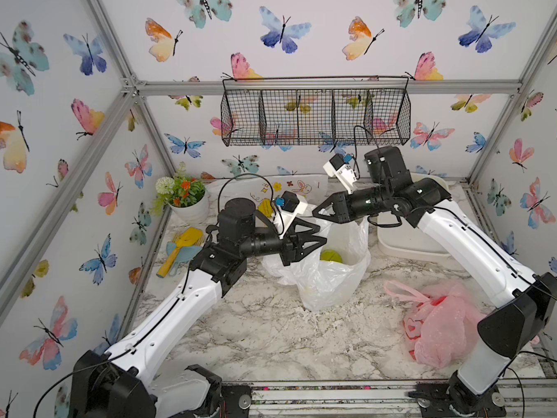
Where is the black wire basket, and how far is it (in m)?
(263, 111), 0.997 m
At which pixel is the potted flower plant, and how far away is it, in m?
(183, 194), 0.976 m
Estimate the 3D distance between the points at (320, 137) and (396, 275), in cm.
54.2
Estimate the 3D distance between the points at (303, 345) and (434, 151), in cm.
82.7
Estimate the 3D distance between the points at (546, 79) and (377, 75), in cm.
48.2
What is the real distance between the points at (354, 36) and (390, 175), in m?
0.505
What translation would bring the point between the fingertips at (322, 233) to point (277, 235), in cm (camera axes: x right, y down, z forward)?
-9.4, -0.1, -5.8
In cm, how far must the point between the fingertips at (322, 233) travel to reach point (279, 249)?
11.0
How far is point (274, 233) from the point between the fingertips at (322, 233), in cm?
11.7
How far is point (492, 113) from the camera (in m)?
1.033
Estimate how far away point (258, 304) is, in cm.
91.6
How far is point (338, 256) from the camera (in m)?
0.959
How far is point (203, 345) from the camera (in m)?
0.843
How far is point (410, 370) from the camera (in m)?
0.805
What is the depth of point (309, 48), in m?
0.886
